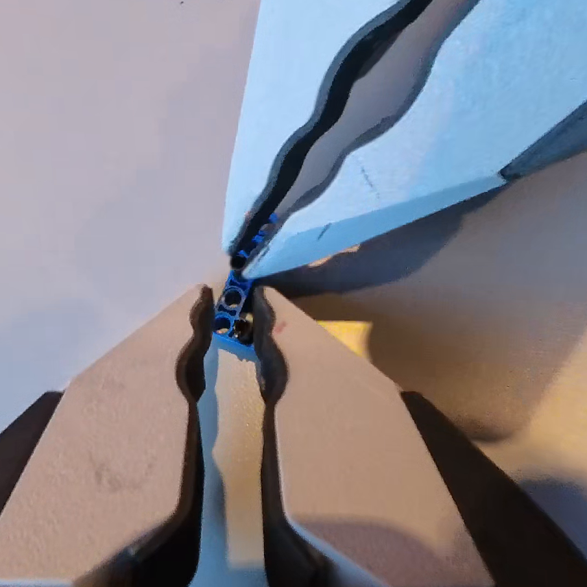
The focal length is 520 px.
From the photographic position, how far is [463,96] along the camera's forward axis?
101 millimetres

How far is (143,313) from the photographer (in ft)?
0.507

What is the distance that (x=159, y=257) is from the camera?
0.160 m

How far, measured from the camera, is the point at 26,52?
187mm

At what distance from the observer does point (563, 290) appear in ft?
0.506

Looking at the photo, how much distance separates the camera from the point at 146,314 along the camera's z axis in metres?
0.154

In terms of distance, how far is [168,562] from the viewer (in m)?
0.066

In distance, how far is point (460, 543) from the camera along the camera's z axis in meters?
0.069

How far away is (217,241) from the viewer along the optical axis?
16.2 centimetres
